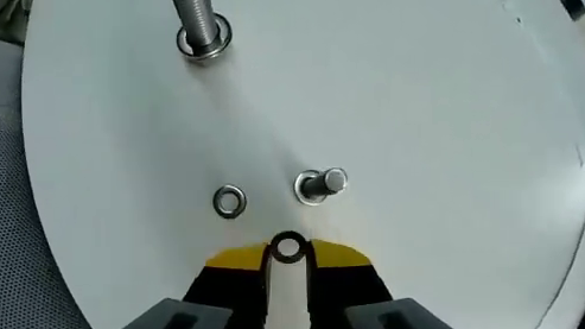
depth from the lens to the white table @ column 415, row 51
17.6cm
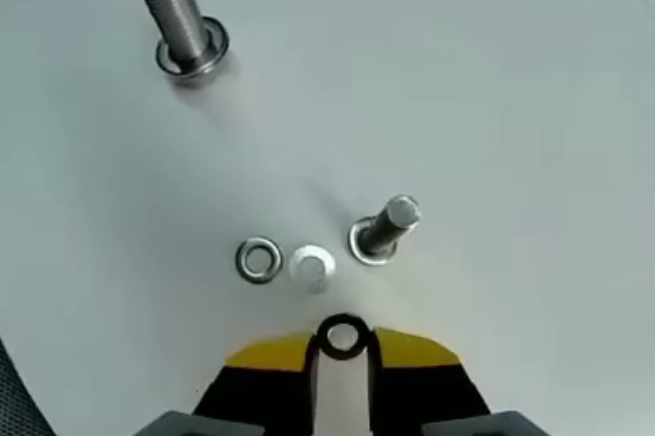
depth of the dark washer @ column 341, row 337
13.3cm
